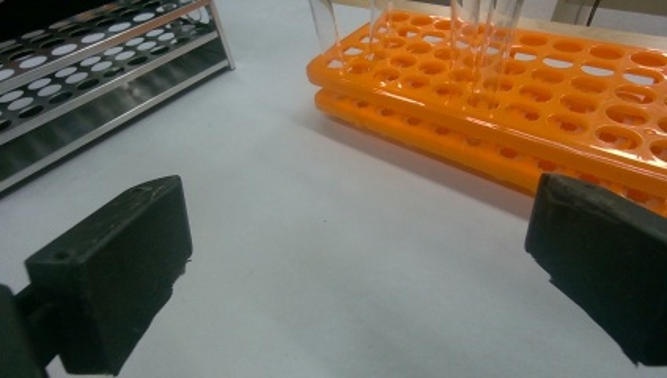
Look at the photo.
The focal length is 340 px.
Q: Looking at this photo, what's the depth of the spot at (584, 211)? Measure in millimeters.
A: Approx. 69 millimetres.
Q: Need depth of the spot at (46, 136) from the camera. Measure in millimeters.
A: Approx. 275 millimetres.
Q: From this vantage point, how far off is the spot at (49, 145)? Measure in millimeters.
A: Approx. 274 millimetres.
